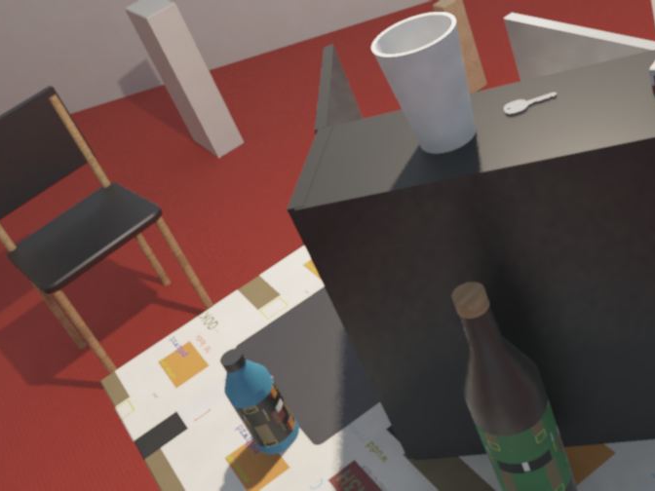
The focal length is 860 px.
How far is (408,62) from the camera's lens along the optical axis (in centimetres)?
75.4

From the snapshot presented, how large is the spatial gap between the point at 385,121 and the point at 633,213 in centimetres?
27.8

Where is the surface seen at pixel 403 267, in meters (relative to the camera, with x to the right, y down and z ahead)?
(0.075, 0.022, 0.852)

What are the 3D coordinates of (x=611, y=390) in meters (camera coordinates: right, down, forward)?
(0.299, 0.152, 0.902)

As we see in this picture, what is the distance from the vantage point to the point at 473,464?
1.001 metres

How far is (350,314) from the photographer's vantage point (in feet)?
2.973

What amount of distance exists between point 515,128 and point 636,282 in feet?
0.608

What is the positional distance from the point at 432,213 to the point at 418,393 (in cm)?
25.0

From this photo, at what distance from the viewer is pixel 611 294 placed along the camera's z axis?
2.700 ft

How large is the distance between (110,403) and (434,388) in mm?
2063

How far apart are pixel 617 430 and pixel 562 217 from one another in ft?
0.970

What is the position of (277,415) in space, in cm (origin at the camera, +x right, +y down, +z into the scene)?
(-6.4, 21.7, 110.7)

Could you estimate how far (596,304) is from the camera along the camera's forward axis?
2.737 ft

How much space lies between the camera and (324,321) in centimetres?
131.8

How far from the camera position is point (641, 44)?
1297 mm

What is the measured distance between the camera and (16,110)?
9.147 ft

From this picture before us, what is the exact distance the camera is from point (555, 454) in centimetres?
85.4
